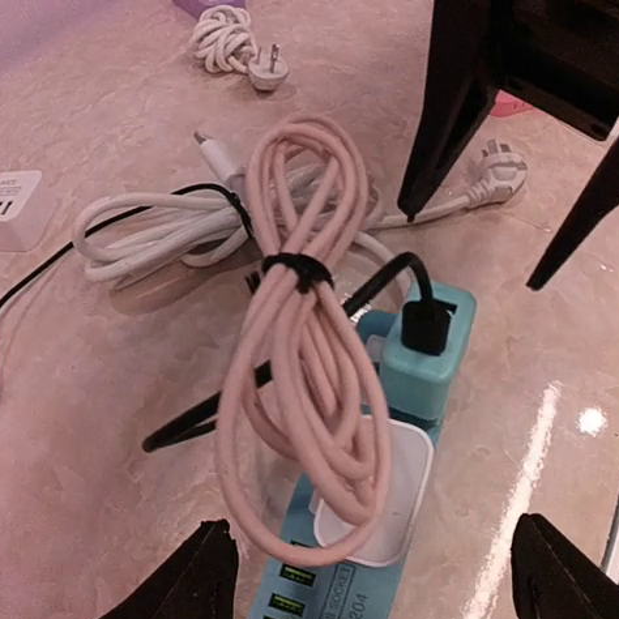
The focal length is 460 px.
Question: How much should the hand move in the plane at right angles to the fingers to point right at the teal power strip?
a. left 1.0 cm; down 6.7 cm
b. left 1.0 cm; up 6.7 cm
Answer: a. left 1.0 cm; down 6.7 cm

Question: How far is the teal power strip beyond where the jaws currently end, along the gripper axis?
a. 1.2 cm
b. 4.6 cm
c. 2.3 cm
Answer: c. 2.3 cm

